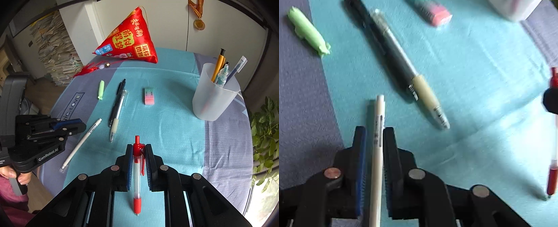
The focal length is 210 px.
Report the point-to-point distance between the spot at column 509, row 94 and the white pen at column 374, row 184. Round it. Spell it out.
fifteen centimetres

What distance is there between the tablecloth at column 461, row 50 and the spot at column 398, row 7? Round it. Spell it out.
eight centimetres

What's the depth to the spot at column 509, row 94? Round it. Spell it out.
nineteen centimetres

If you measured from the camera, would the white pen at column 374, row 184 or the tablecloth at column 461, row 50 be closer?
the white pen

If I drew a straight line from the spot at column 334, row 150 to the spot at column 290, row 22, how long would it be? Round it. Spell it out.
thirteen centimetres

